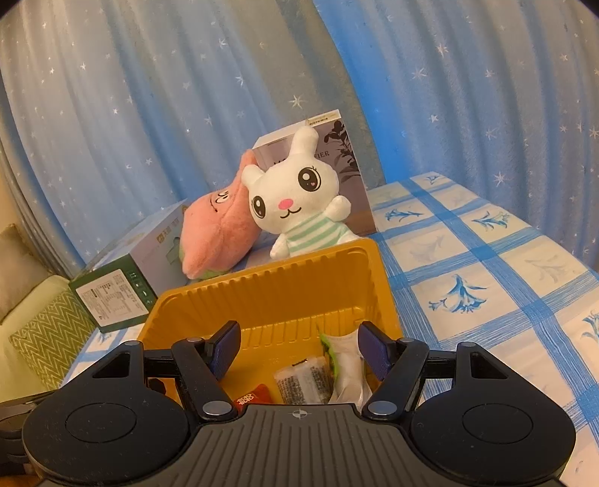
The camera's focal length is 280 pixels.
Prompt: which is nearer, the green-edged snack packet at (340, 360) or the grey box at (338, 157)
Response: green-edged snack packet

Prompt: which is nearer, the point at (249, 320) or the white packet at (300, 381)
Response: white packet at (300, 381)

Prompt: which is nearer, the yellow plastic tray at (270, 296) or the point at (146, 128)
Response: yellow plastic tray at (270, 296)

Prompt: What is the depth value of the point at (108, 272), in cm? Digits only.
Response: 39.0

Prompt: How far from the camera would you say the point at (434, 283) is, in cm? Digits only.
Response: 28.3

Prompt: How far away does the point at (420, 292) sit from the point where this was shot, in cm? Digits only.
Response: 28.0

